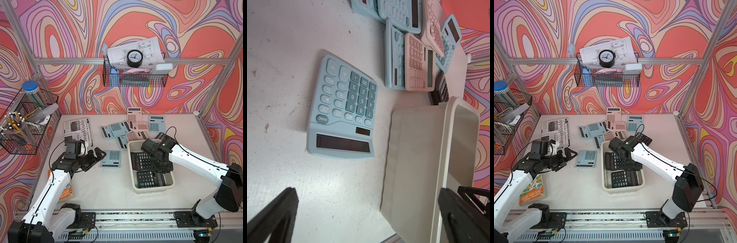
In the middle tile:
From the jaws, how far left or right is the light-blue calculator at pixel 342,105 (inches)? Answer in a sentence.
The left/right displacement of the light-blue calculator at pixel 342,105 relative to the tool tip is 2.1 in left.
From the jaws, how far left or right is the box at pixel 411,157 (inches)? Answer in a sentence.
The left/right displacement of the box at pixel 411,157 relative to the tool tip is 2.8 in right.
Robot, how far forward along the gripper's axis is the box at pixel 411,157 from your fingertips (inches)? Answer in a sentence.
In the pointing direction, the distance still to close between the jaws and the box at pixel 411,157 is 5.7 in.
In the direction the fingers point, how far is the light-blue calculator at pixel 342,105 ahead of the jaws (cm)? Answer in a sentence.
Depth-wise, along the approach, the light-blue calculator at pixel 342,105 lies in front of the fingers by 14.2 cm.
